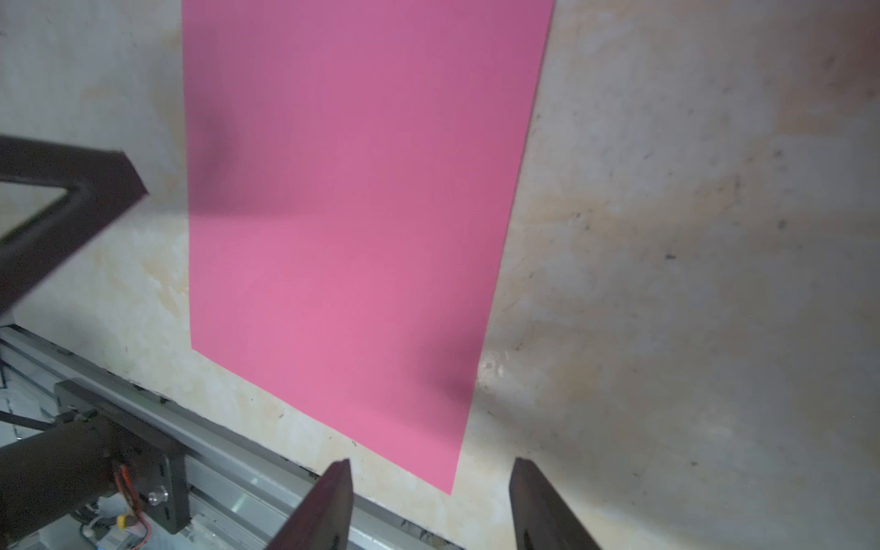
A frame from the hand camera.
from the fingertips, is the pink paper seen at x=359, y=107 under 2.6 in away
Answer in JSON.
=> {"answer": false}
